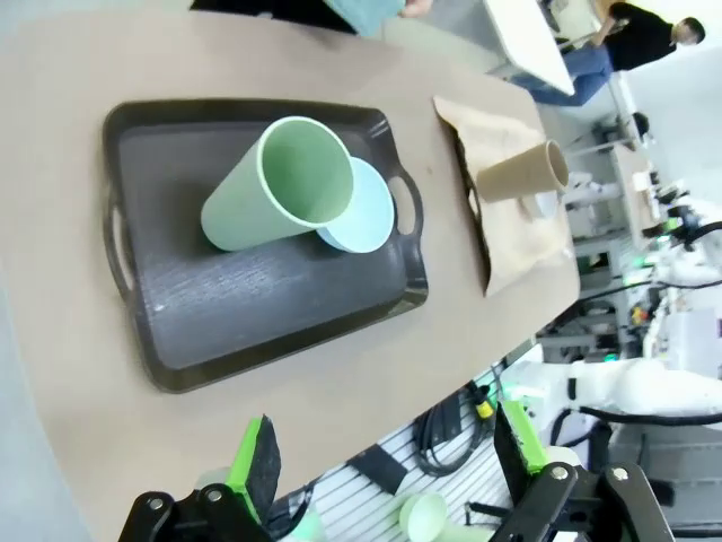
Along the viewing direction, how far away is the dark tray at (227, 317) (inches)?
15.9 inches, roughly.

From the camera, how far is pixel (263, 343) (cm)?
It's about 42.5 centimeters away.

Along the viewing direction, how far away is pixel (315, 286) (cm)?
Pixel (315, 286) sits about 47.9 centimeters away.

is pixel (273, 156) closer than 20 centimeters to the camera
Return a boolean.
false

